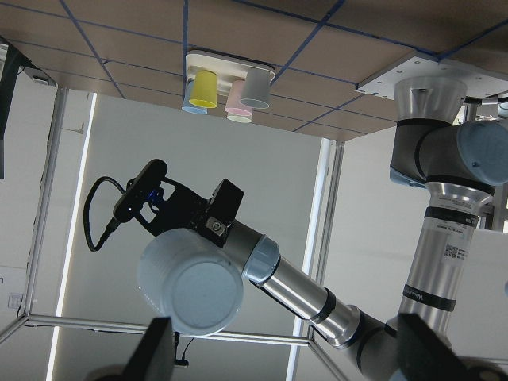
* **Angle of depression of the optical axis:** 2 degrees
